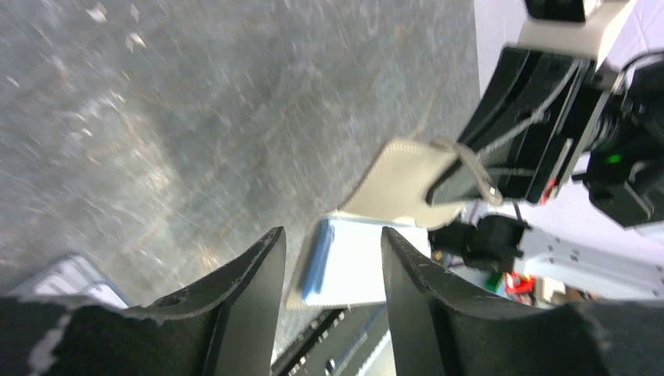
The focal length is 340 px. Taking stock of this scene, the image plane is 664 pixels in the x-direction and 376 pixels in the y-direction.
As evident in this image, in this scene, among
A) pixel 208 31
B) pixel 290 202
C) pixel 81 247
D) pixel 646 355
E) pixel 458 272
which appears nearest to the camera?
pixel 646 355

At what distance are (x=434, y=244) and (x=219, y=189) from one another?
40.8 centimetres

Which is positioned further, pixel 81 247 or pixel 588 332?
pixel 81 247

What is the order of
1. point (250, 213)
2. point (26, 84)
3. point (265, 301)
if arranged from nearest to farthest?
point (265, 301) < point (26, 84) < point (250, 213)

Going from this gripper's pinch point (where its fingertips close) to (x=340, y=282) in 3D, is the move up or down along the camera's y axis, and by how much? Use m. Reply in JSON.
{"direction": "down", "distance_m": 0.045}

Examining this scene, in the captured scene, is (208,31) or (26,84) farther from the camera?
(208,31)

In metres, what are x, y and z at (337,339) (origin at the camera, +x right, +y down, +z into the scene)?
(-0.001, 0.199, 0.449)

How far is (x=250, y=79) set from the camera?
30.3cm

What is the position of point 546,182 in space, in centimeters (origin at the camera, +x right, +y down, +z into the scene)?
(14.5, -0.5, 23.4)

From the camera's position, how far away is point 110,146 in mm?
231

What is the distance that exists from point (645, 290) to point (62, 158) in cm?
60.2

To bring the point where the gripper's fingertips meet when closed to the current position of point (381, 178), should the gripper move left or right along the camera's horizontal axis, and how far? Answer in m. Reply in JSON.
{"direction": "right", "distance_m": 0.027}

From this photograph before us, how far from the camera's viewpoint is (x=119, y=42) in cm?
22.7

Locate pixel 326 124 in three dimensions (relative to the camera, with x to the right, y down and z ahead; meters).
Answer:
(-0.013, -0.072, 0.380)

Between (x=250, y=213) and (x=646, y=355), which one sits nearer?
(x=646, y=355)

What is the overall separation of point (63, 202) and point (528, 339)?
0.267 meters

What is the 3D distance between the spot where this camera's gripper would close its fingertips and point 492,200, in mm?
90

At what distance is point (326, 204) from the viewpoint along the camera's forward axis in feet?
1.308

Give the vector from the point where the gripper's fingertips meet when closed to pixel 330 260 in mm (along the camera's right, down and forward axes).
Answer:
(-3, 28, 73)

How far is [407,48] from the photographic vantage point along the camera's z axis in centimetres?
47.6

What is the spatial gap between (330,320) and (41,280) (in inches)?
12.06

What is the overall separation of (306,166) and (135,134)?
6.63 inches

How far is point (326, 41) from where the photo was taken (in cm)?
36.4

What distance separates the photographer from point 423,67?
514mm

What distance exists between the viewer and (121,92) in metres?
0.232

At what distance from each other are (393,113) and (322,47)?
0.503 ft

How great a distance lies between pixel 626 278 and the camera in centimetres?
42.6
